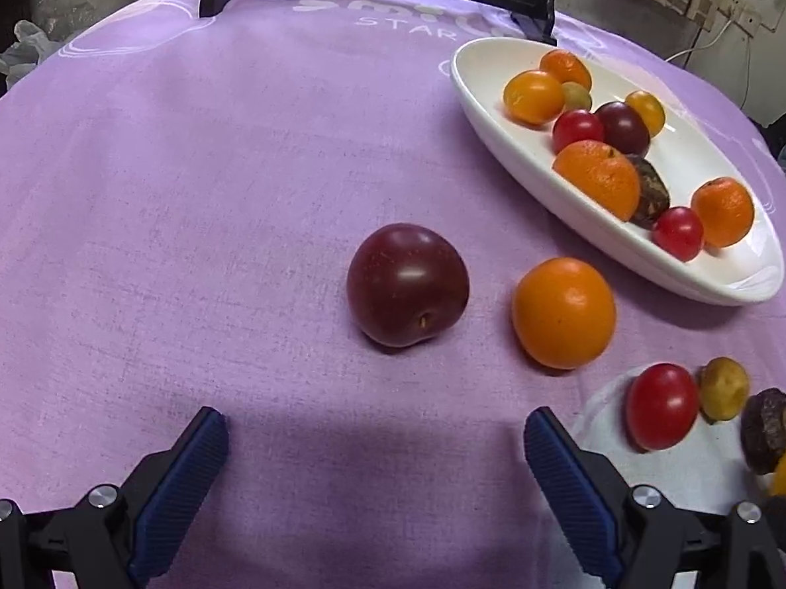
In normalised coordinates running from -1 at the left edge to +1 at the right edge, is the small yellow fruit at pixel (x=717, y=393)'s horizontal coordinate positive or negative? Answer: Positive.
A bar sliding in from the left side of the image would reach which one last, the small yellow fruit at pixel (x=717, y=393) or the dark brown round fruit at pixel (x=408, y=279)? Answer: The small yellow fruit.
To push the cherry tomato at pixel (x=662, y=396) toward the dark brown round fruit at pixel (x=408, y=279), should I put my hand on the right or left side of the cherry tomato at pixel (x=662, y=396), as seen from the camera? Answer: Right.
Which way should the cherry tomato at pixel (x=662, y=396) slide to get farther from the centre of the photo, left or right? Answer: Right.
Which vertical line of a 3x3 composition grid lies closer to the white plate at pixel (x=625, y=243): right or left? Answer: Right.
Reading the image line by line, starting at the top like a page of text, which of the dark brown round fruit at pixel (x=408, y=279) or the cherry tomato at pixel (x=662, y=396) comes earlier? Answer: The dark brown round fruit.
